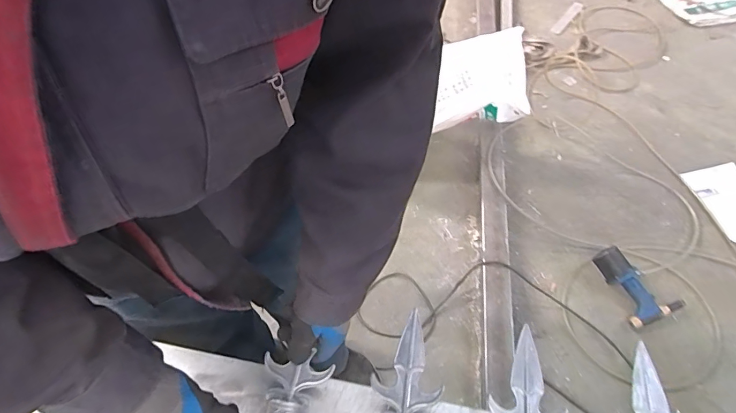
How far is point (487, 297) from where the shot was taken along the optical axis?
1.19 meters

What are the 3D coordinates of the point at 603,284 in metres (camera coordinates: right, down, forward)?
(0.667, 0.221, 1.189)

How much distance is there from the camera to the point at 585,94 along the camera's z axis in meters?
1.59

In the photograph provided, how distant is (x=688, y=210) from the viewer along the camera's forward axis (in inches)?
50.71

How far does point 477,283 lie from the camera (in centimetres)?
125.4

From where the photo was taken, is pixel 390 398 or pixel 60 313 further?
pixel 390 398

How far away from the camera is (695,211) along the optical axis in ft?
4.23

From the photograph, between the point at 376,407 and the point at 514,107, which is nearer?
the point at 376,407

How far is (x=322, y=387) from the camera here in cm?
51.9

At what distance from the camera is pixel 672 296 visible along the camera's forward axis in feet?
3.79

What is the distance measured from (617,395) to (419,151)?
1033 millimetres

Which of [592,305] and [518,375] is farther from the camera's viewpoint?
[592,305]

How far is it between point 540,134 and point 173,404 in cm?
150.7

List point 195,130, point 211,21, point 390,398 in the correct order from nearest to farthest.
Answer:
1. point 211,21
2. point 195,130
3. point 390,398

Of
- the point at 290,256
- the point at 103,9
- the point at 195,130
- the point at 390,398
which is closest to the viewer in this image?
the point at 103,9

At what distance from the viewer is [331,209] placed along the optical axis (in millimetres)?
398

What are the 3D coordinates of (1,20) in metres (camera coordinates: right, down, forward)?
(-0.110, -0.056, 0.126)

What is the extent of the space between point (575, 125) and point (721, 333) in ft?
2.52

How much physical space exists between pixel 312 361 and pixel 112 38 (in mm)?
441

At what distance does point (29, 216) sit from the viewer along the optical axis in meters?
0.18

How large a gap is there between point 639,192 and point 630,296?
36.8 cm

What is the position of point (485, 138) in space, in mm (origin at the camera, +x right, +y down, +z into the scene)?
(417, -241, 1492)

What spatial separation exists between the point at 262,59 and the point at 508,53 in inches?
48.83
